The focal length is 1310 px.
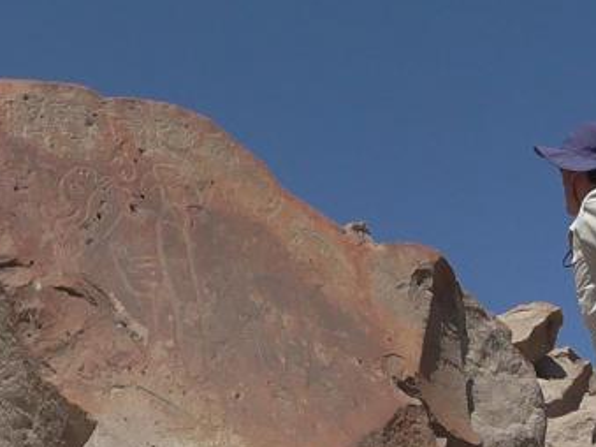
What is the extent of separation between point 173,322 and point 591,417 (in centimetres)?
341

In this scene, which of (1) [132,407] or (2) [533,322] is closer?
(1) [132,407]

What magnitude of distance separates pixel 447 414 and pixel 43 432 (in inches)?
62.4

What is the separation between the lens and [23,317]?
4619 millimetres

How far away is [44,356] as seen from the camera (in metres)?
4.55

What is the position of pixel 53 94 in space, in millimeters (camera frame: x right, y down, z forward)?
(-1001, -529, 5340)

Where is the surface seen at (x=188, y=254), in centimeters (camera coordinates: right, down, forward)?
(-42, 12, 504)

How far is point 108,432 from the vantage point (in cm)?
435

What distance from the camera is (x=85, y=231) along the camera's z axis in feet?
16.3

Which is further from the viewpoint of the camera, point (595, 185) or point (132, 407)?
point (132, 407)

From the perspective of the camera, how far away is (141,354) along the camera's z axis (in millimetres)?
4613

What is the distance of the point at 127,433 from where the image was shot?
435cm

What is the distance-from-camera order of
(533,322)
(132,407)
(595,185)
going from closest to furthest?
1. (595,185)
2. (132,407)
3. (533,322)

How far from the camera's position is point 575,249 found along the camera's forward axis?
3.68 meters

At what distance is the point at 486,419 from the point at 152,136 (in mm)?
1814

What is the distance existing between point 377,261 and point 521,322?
3990mm

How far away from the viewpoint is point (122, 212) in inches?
200

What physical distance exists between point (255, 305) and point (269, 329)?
0.41ft

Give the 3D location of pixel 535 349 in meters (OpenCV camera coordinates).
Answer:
(1.67, 0.88, 9.20)

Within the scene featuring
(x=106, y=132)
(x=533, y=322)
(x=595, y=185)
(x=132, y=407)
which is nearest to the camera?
(x=595, y=185)

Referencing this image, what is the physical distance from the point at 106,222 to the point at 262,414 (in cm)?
103

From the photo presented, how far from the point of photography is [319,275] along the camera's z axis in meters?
5.29
